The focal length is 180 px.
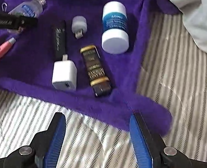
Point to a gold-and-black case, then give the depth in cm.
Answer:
(96,69), 22.2 cm

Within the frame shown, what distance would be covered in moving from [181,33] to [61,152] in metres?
0.24

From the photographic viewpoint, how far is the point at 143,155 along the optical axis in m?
0.09

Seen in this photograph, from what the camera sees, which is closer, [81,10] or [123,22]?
[123,22]

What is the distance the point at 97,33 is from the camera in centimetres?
26.3

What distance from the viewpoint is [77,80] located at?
0.23m

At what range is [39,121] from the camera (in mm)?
214

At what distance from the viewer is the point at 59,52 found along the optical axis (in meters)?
0.24

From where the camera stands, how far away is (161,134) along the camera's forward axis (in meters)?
0.18

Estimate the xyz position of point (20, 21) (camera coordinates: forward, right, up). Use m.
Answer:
(0.203, -0.109, 0.081)

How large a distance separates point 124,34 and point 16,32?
0.675 ft

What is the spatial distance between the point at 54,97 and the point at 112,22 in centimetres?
12.2

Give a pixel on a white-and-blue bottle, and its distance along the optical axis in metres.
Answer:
[115, 28], 0.218 metres

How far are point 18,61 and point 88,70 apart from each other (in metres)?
0.12

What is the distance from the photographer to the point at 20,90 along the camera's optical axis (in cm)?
20.1

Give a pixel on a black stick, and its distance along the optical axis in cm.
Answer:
(60, 42), 25.0 cm

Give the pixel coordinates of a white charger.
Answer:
[64,75]

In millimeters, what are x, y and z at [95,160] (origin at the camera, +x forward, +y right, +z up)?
(185, -9, -86)

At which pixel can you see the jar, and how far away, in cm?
(28,8), 25.5 cm

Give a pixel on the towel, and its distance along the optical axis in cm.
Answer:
(37, 92), 19.4 cm

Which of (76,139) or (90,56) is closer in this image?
(76,139)

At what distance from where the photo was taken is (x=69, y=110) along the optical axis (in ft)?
0.71
